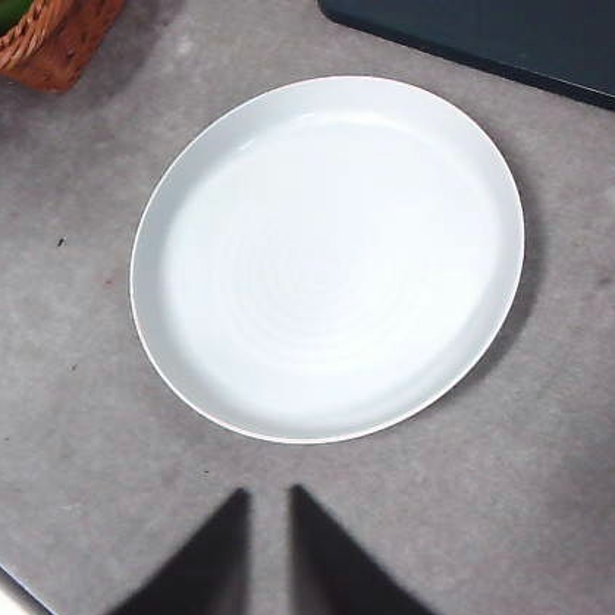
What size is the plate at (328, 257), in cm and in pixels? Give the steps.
Real size ≈ 18.6 cm
Edges: (185, 402), (469, 118)
Apparent size = √((469 − 185)² + (402 − 118)²) = 402 px
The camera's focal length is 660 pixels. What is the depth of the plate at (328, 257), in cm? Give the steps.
Distance from the camera = focal length × real size ÷ apparent size = 660 × 18.6 ÷ 402 = 30.5 cm
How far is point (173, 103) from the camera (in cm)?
38.5
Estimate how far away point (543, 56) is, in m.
0.319
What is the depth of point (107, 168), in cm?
38.4
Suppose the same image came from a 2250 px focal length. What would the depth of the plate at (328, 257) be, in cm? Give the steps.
Distance from the camera = focal length × real size ÷ apparent size = 2250 × 18.6 ÷ 402 = 104.1 cm
